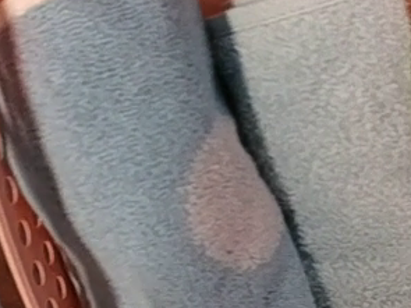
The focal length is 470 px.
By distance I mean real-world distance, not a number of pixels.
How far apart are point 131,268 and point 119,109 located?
0.041 metres

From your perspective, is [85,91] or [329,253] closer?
[85,91]

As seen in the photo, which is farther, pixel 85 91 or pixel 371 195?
pixel 371 195

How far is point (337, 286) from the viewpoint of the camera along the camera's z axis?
146 millimetres

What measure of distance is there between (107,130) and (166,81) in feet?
0.059

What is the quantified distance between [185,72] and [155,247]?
0.044 meters

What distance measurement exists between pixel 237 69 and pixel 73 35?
0.048 metres

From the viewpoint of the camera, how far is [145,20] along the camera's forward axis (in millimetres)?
109

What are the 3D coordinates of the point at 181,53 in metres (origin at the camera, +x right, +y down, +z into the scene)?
(-0.006, -0.024, 0.114)

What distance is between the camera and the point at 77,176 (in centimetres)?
11.5

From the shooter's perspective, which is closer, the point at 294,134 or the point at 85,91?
the point at 85,91

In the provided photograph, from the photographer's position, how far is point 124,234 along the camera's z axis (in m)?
0.117

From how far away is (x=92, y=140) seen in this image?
0.112 m

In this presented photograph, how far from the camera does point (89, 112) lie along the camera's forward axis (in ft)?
0.361

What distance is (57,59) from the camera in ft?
0.351

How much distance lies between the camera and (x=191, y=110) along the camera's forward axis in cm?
11.7

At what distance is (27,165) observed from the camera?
0.123m

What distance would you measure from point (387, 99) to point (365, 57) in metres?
0.015

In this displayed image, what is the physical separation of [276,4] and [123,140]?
55 millimetres

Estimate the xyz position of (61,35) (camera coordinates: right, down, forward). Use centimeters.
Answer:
(-3.4, -2.8, 10.6)

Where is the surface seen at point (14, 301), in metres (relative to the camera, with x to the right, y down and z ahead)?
(-0.085, 0.063, 0.190)
